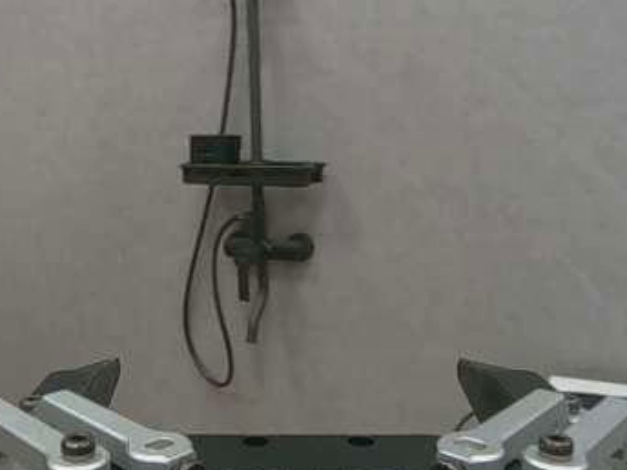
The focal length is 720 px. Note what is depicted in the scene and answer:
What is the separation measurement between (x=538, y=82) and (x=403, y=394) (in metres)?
0.67

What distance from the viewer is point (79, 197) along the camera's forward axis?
5.609 ft

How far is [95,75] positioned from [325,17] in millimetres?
577

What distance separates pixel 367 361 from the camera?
4.991 feet

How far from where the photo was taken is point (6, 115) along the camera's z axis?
1.74 metres

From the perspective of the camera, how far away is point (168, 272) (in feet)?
5.43

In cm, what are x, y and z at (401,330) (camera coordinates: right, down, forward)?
(17.7, 19.4, 148.0)

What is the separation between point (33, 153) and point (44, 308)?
15.91 inches

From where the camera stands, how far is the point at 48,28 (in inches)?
64.82

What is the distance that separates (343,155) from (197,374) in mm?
635

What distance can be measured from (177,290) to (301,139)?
18.68 inches

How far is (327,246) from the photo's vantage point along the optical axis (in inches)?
59.15

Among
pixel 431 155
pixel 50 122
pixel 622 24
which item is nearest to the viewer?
pixel 622 24

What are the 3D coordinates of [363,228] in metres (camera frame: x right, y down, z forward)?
(0.099, -0.014, 1.466)

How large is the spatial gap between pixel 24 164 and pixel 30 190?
66mm

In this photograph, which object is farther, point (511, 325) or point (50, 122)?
point (50, 122)

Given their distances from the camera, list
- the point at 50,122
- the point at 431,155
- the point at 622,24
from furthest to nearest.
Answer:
the point at 50,122
the point at 431,155
the point at 622,24

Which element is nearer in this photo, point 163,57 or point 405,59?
point 405,59

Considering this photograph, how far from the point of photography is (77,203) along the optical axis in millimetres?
1716

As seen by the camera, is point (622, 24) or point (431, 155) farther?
point (431, 155)

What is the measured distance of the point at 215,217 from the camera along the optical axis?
5.168 feet

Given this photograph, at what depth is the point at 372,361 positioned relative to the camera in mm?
1518

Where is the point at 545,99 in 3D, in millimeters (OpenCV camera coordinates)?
(411, -243, 1298)
